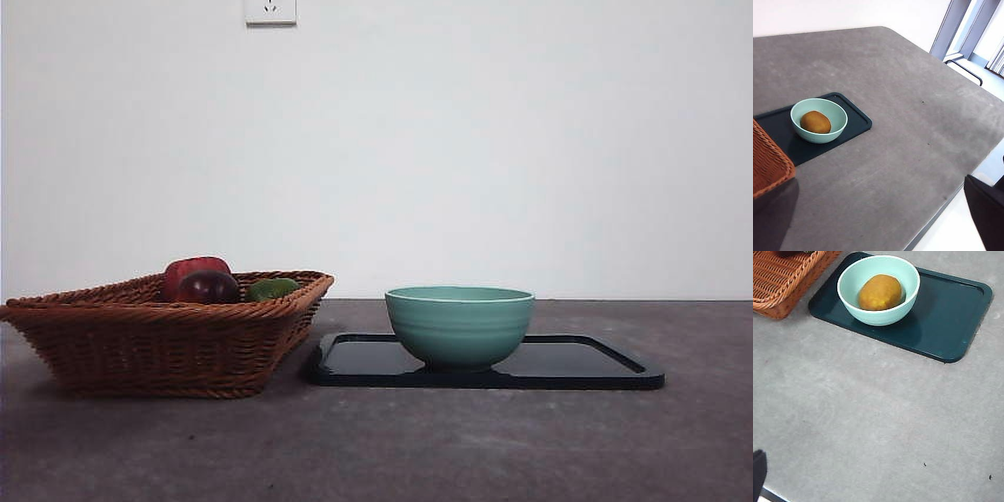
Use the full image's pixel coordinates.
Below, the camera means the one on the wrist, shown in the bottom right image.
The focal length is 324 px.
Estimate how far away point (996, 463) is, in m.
0.377
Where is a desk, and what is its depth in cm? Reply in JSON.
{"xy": [887, 425], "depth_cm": 41.4}
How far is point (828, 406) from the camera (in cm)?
43.6
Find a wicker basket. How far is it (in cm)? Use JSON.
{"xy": [758, 271], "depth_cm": 58.6}
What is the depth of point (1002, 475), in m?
0.369
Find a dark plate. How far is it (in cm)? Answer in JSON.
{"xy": [952, 318], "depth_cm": 49.4}
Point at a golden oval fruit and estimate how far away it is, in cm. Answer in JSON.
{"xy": [880, 293], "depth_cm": 47.4}
